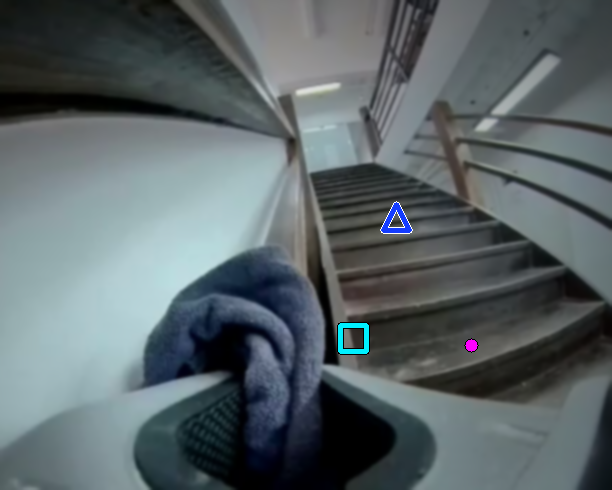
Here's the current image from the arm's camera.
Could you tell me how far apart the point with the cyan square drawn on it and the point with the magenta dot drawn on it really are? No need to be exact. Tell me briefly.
Around 0.4 meters, point to point.
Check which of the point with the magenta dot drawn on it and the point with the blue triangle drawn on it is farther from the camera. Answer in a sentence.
It's the point with the blue triangle drawn on it.
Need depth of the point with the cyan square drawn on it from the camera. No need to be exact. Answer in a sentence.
The camera is 0.8 meters from the point with the cyan square drawn on it.
